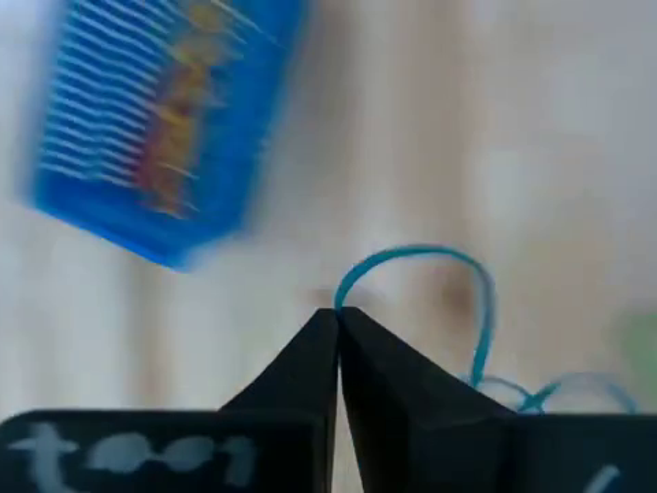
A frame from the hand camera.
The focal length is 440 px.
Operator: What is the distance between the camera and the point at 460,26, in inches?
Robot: ~8 in
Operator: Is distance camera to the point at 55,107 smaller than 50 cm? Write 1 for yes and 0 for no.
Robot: 1
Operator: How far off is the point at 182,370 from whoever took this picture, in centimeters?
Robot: ~25 cm
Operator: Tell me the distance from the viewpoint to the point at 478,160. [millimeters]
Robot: ~189 mm
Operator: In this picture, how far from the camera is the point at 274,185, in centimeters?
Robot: ~23 cm
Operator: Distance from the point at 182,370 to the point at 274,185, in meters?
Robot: ~0.12 m
